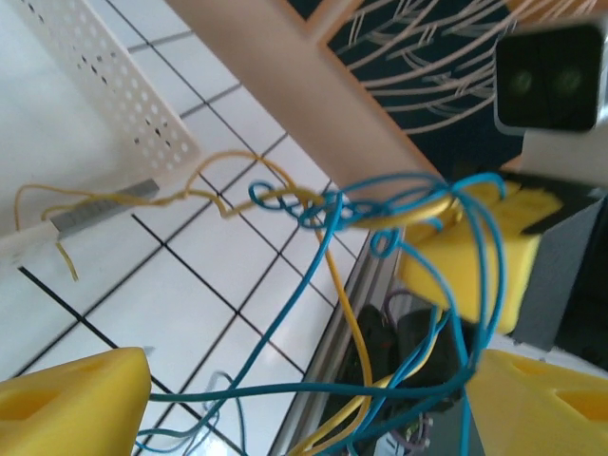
Vertical offset of the white basket at (87, 125) w.r.t. gripper axis, gripper frame. [centimeters] -> up 0.1
Is the white basket at (87, 125) left or right of the robot hand? -> left
how much further does the gripper need to advance to be level with the white basket at (87, 125)
[centimeters] Digits only. -> 30.5
